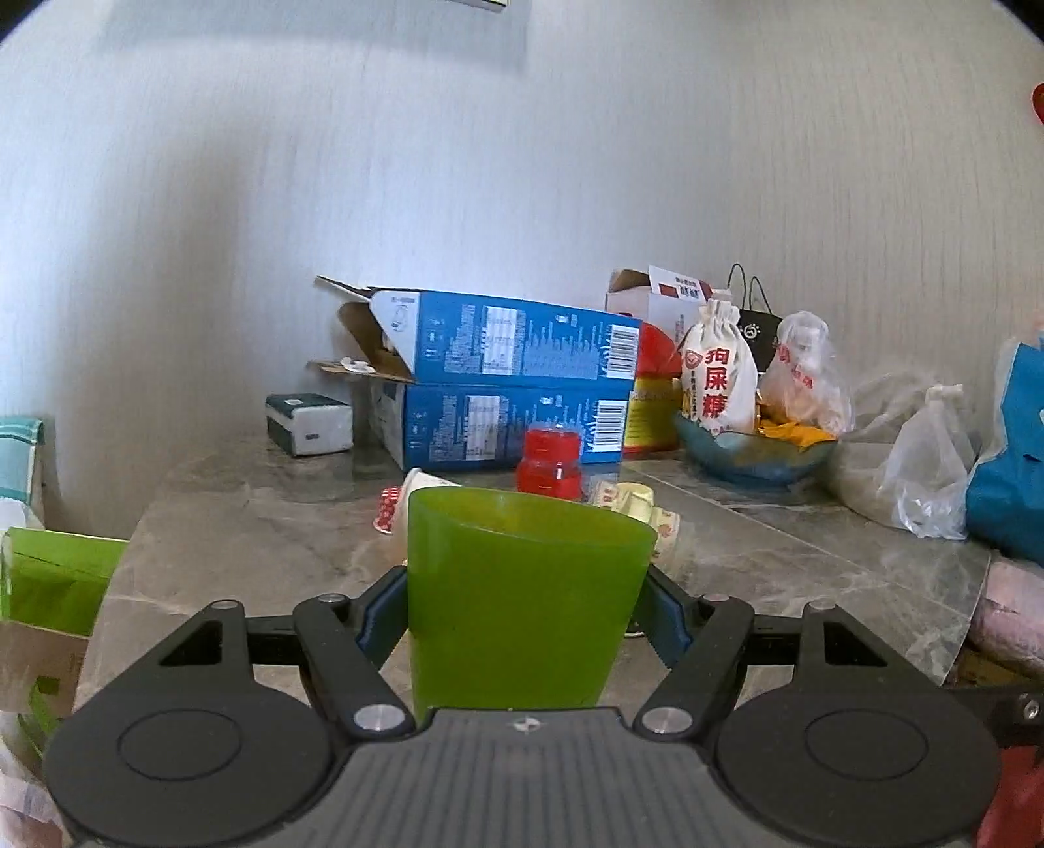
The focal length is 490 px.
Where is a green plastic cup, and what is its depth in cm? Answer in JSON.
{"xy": [522, 601], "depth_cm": 10.5}
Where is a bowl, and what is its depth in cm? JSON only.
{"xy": [757, 451], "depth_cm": 52.8}
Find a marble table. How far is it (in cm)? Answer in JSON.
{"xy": [815, 568], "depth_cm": 35.6}
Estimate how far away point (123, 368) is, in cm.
51.8
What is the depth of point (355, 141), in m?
0.595
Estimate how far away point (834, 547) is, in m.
0.398
